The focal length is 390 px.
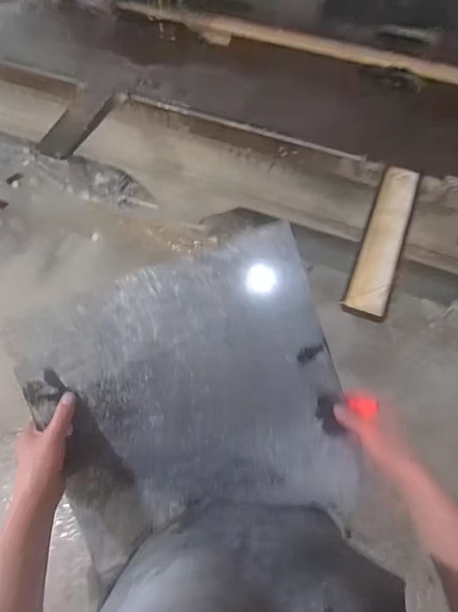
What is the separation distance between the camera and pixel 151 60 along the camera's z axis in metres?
1.19

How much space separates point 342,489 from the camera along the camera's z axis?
23.22 inches

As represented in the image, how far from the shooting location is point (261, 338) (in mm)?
557

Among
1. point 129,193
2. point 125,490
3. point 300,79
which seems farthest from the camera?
point 129,193

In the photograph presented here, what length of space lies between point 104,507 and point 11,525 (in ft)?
0.46

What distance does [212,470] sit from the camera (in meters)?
0.56

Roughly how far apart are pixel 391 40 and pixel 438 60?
0.559 feet

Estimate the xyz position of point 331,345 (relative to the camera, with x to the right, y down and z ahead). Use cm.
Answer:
(42.1, 16.2, 161.2)

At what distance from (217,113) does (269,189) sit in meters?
0.32

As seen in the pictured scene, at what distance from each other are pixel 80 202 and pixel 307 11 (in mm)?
1260

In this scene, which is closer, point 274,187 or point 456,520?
point 456,520

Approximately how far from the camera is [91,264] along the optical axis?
1.80m

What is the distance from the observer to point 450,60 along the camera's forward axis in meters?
1.10

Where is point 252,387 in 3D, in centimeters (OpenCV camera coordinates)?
(3.4, 11.6, 56.0)

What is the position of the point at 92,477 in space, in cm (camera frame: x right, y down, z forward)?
(-19.1, 23.9, 54.8)

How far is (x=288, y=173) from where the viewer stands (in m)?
1.26

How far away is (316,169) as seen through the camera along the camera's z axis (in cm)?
112.6

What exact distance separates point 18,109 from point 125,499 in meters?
1.50

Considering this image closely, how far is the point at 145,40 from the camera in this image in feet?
3.82

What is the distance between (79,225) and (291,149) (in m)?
1.16

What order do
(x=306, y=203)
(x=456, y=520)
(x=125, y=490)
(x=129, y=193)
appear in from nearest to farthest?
(x=456, y=520) < (x=125, y=490) < (x=306, y=203) < (x=129, y=193)

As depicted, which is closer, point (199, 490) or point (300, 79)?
point (199, 490)
